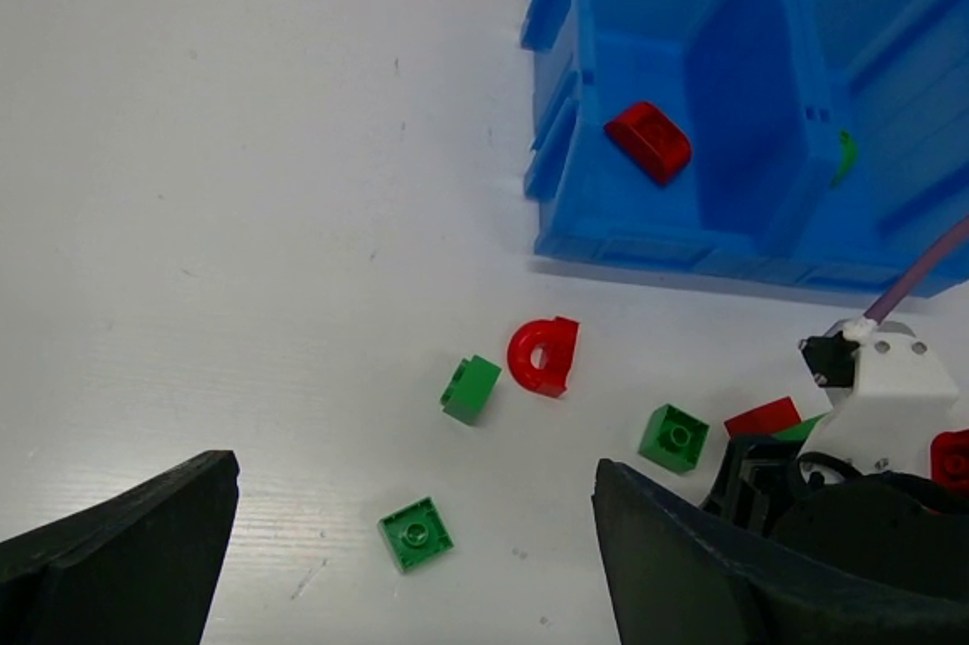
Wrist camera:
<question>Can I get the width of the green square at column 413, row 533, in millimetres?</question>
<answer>about 33 mm</answer>
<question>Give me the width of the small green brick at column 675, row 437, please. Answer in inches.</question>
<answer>about 1.5 in</answer>
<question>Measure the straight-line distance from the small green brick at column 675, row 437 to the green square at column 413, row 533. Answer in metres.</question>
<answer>about 0.181 m</answer>
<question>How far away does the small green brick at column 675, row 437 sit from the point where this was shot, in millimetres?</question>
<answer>about 424 mm</answer>
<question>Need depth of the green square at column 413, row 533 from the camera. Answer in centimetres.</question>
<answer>about 38.0 cm</answer>
